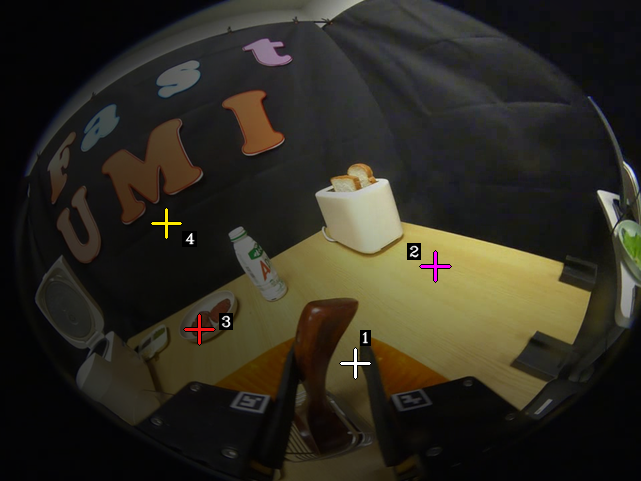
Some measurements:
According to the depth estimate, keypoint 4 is 562 millimeters from the camera.
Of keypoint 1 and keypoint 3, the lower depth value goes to keypoint 1.
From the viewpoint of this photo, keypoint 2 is 316 millimeters away.
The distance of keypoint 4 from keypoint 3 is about 402 millimeters.
